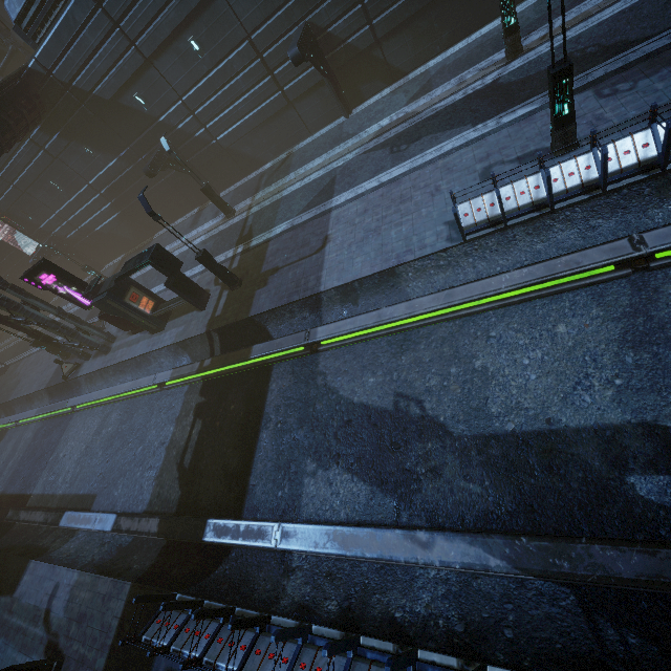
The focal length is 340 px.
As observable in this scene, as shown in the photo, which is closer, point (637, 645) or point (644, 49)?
point (637, 645)

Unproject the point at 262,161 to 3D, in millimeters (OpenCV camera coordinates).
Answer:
(-5328, -12687, 24531)

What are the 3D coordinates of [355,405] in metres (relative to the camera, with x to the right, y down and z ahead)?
(0.67, 2.30, 11.06)

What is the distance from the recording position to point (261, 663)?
23.0 feet

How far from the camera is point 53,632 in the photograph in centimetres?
1163

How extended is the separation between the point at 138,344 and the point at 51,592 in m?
12.0

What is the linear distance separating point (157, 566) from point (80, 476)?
1027 cm

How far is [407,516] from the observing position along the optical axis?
853 cm

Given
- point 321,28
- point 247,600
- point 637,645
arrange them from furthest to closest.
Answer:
point 321,28, point 247,600, point 637,645

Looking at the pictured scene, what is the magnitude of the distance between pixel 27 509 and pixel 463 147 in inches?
1089

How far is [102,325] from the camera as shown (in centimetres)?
2530

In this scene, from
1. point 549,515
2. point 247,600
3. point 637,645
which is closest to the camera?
point 637,645

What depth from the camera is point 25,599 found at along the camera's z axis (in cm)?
1346

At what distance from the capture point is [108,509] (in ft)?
50.5

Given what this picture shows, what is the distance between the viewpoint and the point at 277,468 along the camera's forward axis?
11.5m

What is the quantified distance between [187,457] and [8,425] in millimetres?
25830

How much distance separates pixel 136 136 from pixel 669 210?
2955 cm

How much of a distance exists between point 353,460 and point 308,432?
2.10 metres

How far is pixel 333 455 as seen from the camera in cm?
1055

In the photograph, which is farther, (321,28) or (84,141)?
(84,141)

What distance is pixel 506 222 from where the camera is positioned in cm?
999

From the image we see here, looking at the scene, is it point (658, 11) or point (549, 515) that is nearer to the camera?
point (549, 515)

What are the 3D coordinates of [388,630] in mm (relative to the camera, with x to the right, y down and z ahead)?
(1084, 6044, 6871)
